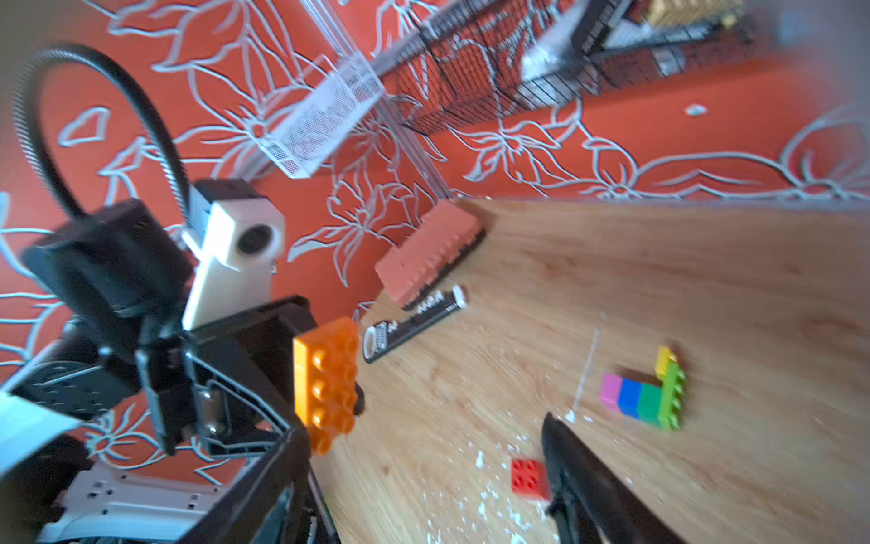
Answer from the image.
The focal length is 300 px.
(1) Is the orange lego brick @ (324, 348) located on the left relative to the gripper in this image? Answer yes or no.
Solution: Yes.
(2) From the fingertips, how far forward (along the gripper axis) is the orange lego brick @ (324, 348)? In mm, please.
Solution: 42 millimetres.
